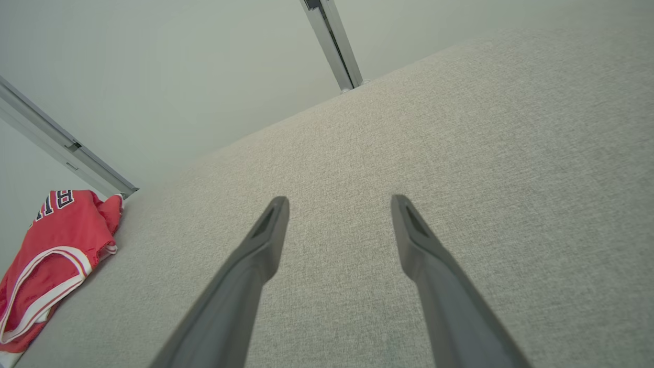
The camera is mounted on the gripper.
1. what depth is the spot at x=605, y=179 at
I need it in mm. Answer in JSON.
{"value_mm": 162}
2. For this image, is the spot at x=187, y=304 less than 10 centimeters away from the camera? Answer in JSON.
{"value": false}
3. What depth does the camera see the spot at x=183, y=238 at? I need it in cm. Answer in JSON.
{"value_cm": 33.4}
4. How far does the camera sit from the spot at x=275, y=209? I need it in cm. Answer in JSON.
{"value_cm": 9.9}
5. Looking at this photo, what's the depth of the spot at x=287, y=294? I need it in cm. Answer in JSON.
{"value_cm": 21.3}
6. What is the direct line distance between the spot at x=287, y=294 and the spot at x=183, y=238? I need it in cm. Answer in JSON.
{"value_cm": 19.7}
